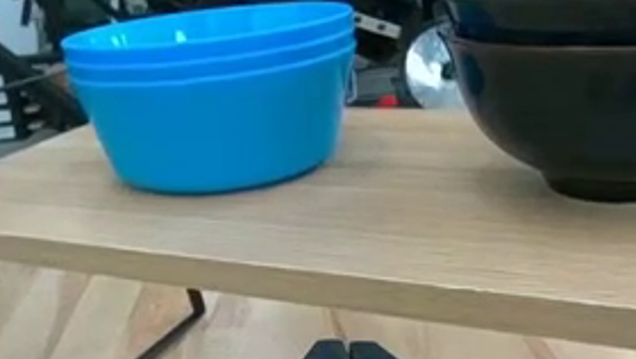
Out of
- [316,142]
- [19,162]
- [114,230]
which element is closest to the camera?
[114,230]

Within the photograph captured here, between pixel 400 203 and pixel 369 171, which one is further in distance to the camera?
pixel 369 171

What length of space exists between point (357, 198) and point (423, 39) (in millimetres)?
349

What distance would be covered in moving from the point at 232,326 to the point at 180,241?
26.5 centimetres

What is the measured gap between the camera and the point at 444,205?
25.8 cm

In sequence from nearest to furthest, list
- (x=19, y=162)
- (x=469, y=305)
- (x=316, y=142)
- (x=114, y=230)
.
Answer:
(x=469, y=305) → (x=114, y=230) → (x=316, y=142) → (x=19, y=162)

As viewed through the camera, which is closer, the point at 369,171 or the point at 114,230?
the point at 114,230

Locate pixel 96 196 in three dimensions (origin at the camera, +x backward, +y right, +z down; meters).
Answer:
(-0.299, -0.091, 0.007)

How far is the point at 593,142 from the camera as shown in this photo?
8.57 inches

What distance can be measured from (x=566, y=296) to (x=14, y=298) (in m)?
0.49

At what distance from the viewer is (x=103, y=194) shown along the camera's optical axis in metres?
0.30

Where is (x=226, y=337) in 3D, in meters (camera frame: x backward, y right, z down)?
(-0.484, -0.062, 0.105)

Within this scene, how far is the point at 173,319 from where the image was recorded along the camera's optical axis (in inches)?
20.31

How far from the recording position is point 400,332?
1.535 ft

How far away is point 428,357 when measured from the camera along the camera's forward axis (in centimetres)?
43.7

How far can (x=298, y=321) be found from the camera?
49.6 cm

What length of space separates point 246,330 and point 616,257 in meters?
0.32

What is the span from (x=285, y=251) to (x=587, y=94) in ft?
0.32

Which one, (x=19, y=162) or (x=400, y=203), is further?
(x=19, y=162)

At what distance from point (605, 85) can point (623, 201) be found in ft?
0.19

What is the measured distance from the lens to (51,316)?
20.92 inches

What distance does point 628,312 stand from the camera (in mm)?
180

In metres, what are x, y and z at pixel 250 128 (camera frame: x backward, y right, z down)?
(-0.276, -0.025, -0.018)
